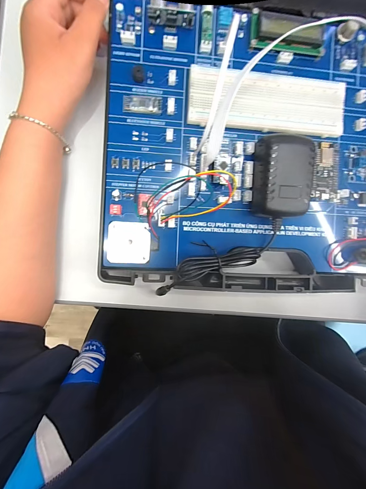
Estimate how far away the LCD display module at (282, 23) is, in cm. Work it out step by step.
Edge pixels: (250, 29), (323, 38)
Real span ≈ 7.5 cm
Span in pixels = sqrt((323 - 250)^2 + (38 - 29)^2) = 74 px
Focal length ≈ 230 px
Distance from the camera = focal length * real span / span in pixels = 230 * 7.5 / 74 = 23.3 cm
